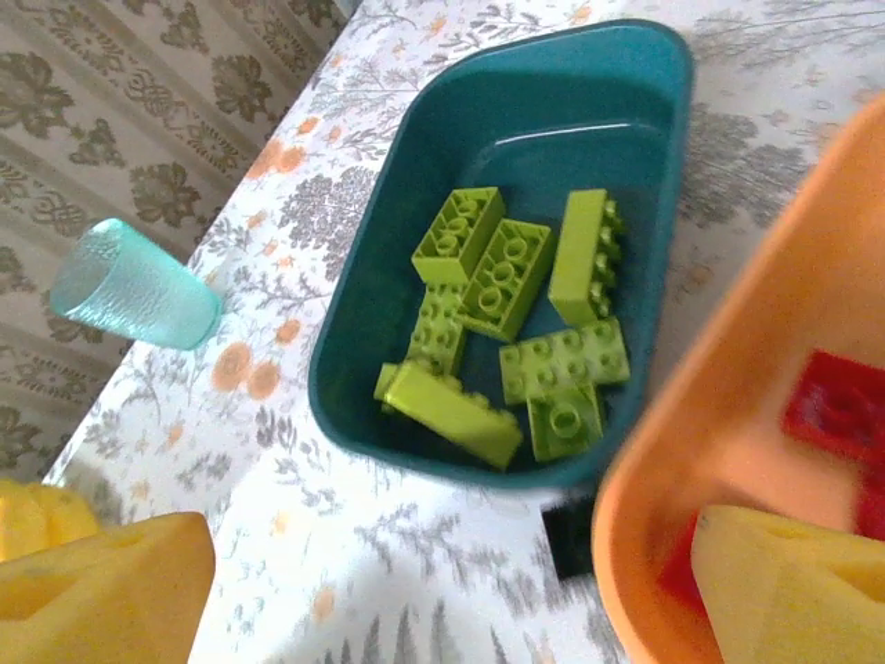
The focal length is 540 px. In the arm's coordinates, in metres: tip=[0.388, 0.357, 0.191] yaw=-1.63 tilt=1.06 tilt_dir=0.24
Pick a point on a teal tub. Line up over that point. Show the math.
Teal tub: at (553, 118)
Where the gripper would land: (602, 589)
Gap right in the picture ≈ 0.004 m
Gap up in the picture ≈ 0.270 m
Picture right, in the arm's axes = (cos(yaw), sin(yaw)) = (cos(-1.63), sin(-1.63)) = (-0.059, -0.998)
Picture up, in the arm's axes = (-sin(yaw), cos(yaw)) = (0.998, -0.059)
Move = gap right × picture right + gap up × picture up = 0.004 × (-0.059, -0.998) + 0.270 × (0.998, -0.059) = (0.269, -0.020) m
Goal = tip + move = (0.388, 0.357) + (0.269, -0.020) = (0.657, 0.337) m
Length of the move = √(0.269² + (-0.020)²) = 0.270 m
Lined up before moving (within 0.02 m)? 0.270 ≥ 0.02, so no
